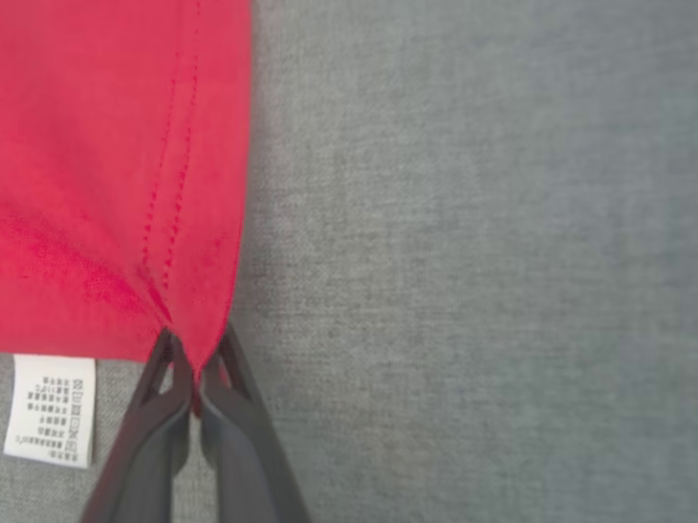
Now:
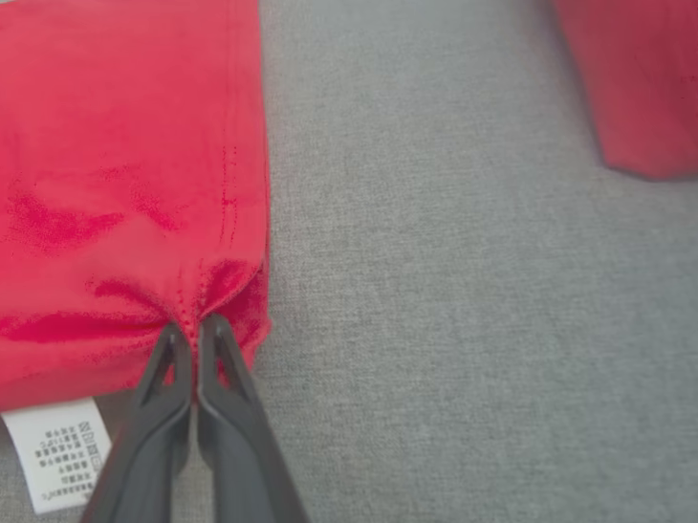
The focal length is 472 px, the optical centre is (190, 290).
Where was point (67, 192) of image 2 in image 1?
out of view
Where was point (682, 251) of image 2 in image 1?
out of view
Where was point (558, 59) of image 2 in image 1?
out of view
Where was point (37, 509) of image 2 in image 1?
out of view
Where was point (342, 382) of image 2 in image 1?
[396, 325]
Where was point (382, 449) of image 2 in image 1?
[452, 438]
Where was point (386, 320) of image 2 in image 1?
[487, 218]
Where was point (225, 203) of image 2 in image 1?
[218, 15]
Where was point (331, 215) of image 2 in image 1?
[403, 21]
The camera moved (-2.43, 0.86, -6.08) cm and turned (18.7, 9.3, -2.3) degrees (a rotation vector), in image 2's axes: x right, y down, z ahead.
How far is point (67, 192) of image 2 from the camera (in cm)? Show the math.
Same point in image 1: out of view, so can't triangulate
Depth by eye ≈ 20.4 cm
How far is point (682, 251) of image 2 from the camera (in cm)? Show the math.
Same point in image 1: out of view, so can't triangulate
Depth by eye ≈ 14.3 cm
